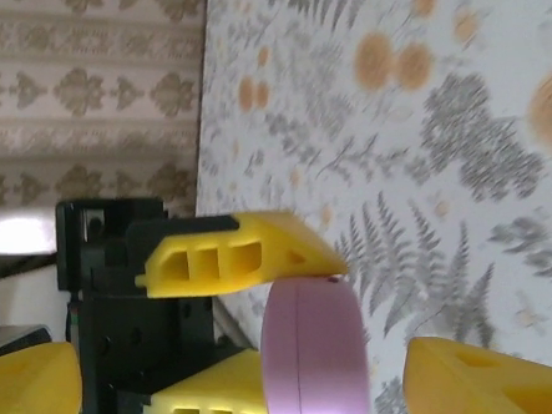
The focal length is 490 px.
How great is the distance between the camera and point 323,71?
399 mm

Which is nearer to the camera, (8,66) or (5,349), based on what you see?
(5,349)

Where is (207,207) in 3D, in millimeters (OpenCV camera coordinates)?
(-96, 0, 674)

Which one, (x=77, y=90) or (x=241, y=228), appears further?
(x=77, y=90)

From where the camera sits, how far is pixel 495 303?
0.27 meters

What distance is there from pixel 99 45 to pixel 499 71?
562mm

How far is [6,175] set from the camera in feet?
2.15

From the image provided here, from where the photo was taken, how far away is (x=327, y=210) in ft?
1.34

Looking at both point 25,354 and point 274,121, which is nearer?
point 25,354

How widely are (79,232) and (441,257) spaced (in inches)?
8.48

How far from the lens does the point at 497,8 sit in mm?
254

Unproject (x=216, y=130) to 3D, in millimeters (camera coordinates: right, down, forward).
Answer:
(-78, -100, 626)

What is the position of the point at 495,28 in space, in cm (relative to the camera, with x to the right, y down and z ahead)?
(11.4, -9.3, 25.7)

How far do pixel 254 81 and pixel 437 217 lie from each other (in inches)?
11.02

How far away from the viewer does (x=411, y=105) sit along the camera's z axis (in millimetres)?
314

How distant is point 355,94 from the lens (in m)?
0.36

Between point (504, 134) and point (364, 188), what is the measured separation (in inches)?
4.76

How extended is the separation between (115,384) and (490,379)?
5.24 inches

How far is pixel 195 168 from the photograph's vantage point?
30.74 inches

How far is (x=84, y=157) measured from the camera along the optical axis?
2.283ft

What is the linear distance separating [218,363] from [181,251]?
5.4 cm

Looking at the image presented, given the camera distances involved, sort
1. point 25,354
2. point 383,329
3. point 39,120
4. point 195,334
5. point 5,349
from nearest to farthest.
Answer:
point 25,354 → point 5,349 → point 195,334 → point 383,329 → point 39,120

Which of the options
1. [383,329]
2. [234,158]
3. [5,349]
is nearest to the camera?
[5,349]
